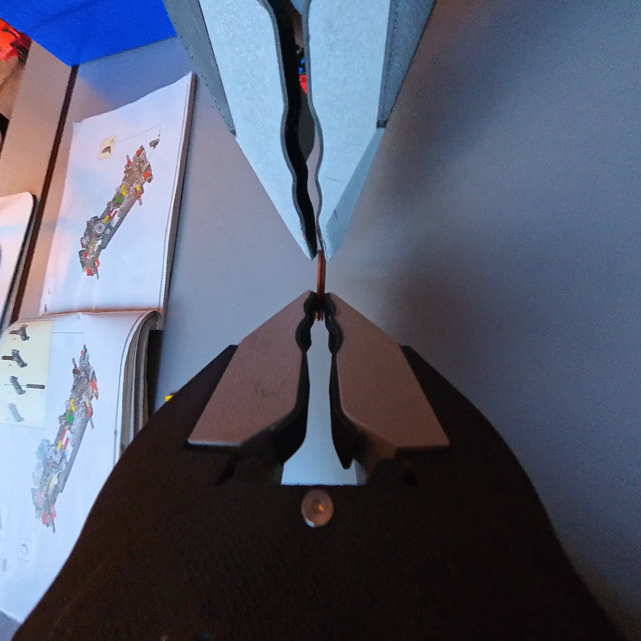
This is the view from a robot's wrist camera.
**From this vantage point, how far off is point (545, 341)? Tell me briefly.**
Point (545, 341) lies at roughly 13.8 cm from the camera.

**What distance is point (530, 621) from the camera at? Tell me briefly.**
Point (530, 621) lies at roughly 3.8 cm from the camera.

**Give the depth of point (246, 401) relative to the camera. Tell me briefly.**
The camera depth at point (246, 401) is 7.5 cm.

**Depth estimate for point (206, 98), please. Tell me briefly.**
The camera sees point (206, 98) at a depth of 27.3 cm.

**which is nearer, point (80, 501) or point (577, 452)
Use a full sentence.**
Between point (577, 452) and point (80, 501), the nearer to the camera turns out to be point (577, 452).

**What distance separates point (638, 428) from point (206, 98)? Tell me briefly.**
Straight-line distance, point (638, 428) to point (206, 98): 40.5 cm.

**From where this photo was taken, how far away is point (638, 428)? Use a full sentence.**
Relative to the camera, point (638, 428) sits at a depth of 12.0 cm.

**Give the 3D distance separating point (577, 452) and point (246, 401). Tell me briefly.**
The distance from point (577, 452) to point (246, 401) is 15.5 cm.

